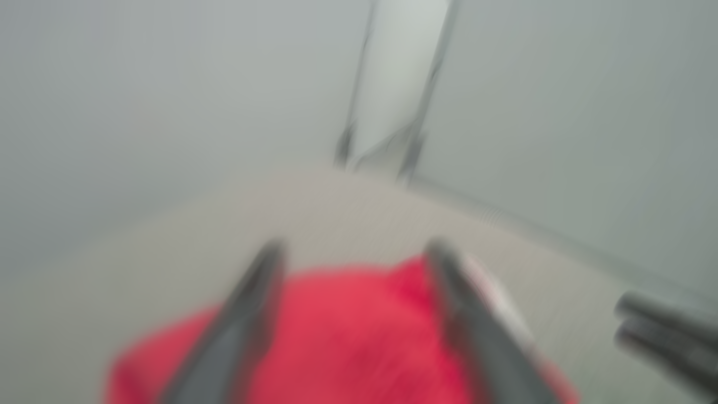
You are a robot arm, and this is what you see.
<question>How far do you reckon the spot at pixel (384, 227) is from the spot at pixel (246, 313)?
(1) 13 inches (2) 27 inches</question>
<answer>(1)</answer>
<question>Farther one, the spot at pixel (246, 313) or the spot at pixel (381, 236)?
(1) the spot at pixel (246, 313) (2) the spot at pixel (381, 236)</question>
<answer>(2)</answer>
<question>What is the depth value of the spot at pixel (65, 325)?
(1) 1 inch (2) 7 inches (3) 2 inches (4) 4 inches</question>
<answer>(2)</answer>
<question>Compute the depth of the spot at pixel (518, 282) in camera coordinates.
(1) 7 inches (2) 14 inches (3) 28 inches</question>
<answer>(2)</answer>
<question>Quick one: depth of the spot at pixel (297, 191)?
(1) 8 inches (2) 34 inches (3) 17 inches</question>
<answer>(3)</answer>
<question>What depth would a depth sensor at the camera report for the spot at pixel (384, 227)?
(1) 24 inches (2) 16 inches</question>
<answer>(2)</answer>
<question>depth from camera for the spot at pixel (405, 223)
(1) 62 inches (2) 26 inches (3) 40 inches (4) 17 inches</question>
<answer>(4)</answer>
